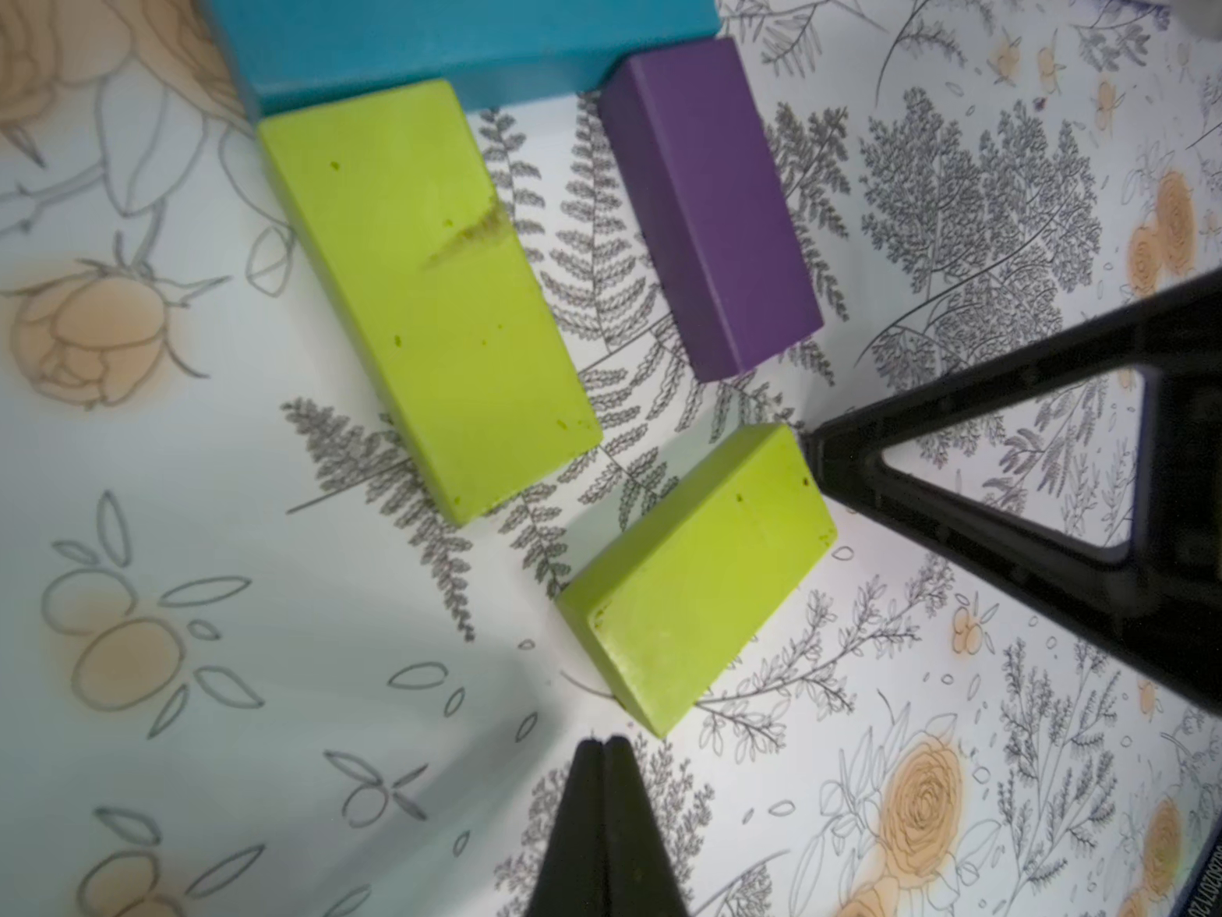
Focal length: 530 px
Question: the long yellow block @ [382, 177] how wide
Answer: 3 centimeters.

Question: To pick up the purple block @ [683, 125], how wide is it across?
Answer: 3 centimeters.

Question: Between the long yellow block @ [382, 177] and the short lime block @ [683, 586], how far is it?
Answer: 8 centimeters.

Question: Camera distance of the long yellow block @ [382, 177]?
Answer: 8 centimeters.

